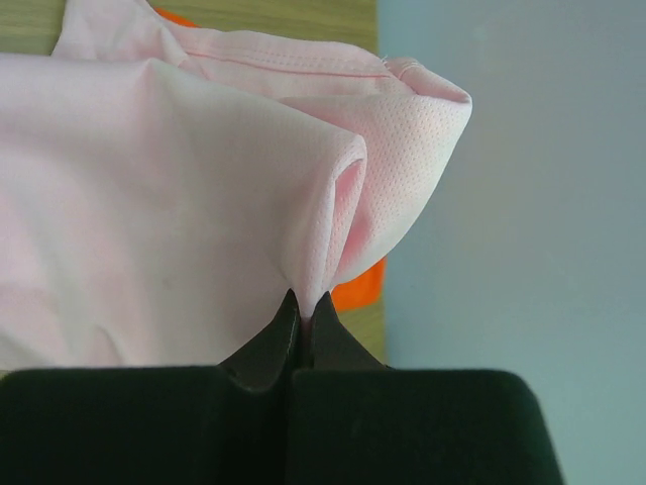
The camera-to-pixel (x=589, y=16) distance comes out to 27.6 cm.
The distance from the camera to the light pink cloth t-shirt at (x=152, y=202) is 19.0 cm.
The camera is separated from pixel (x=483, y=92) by 34.2 cm.
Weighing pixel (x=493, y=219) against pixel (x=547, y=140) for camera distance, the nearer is pixel (x=547, y=140).
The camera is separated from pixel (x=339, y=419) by 3.1 cm.
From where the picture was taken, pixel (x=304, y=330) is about 10.4 cm away.
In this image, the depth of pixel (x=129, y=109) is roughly 18.0 cm.
